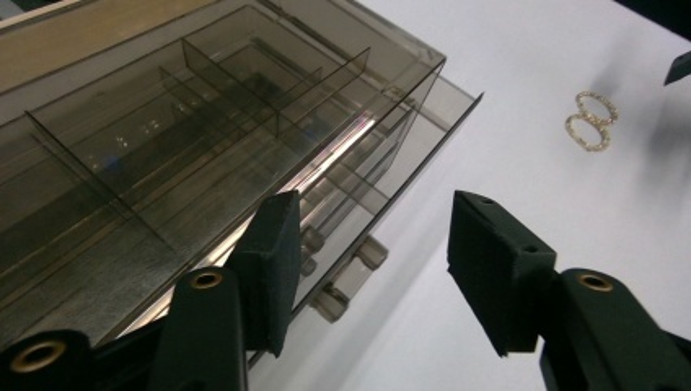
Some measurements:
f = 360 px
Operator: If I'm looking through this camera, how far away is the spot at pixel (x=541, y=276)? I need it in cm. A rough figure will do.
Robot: 7 centimeters
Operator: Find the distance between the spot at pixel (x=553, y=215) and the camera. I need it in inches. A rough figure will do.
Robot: 11 inches
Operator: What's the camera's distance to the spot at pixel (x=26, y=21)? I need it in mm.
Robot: 153 millimeters
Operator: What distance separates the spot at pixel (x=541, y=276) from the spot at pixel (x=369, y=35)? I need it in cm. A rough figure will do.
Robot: 16 centimeters
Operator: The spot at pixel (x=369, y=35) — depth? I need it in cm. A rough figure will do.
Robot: 19 centimeters
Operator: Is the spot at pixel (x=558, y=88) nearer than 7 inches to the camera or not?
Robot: no
